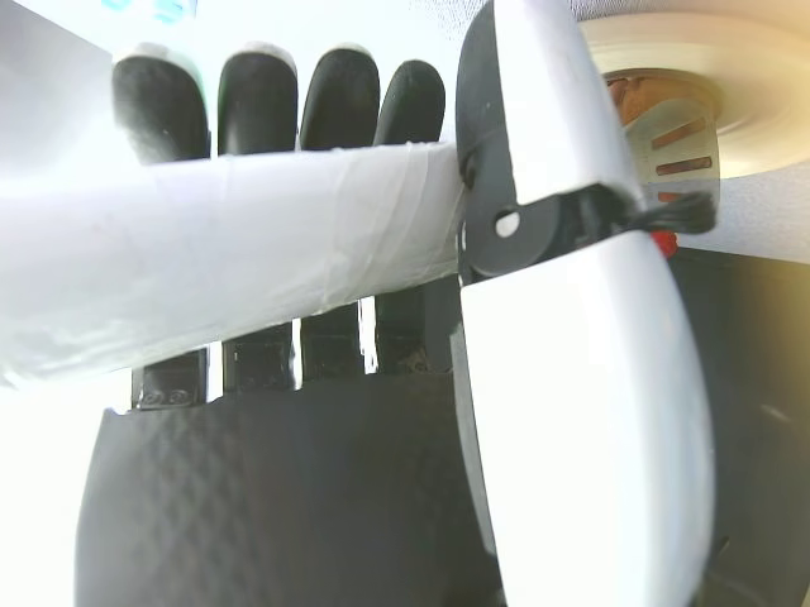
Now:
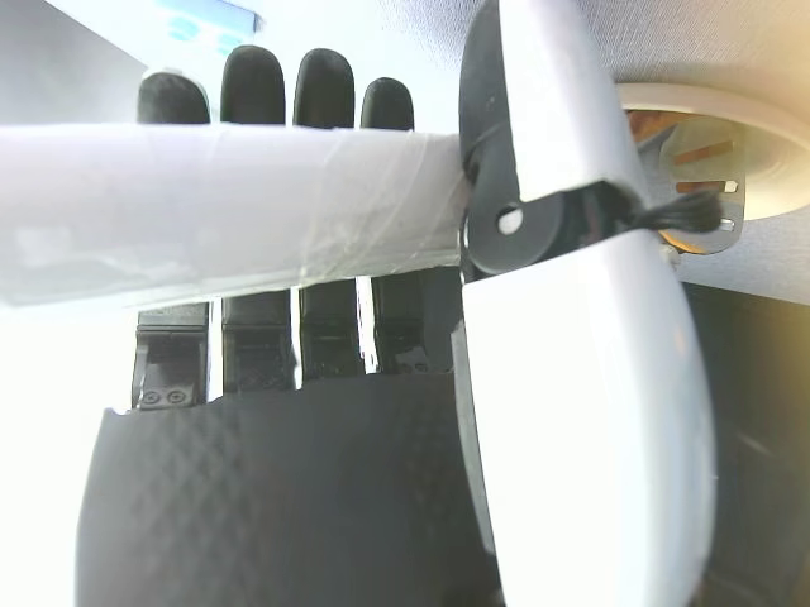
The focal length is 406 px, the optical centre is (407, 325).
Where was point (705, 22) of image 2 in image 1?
out of view
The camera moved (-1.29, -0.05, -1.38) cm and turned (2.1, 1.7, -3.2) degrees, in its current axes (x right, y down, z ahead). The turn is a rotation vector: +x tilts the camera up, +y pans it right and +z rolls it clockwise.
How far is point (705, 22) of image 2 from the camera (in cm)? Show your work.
Same point in image 1: out of view, so can't triangulate
Depth ≈ 9.7 cm
